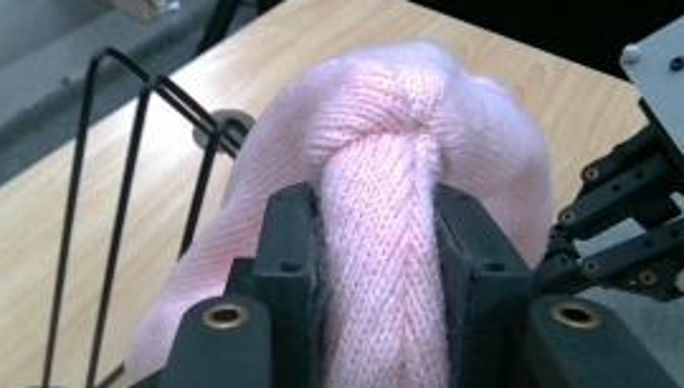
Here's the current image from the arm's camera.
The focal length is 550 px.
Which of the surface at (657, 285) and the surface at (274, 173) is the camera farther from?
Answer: the surface at (657, 285)
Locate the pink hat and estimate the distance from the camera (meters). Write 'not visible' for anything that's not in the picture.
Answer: (409, 148), 0.101 m
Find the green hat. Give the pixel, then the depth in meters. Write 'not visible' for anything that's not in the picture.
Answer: not visible
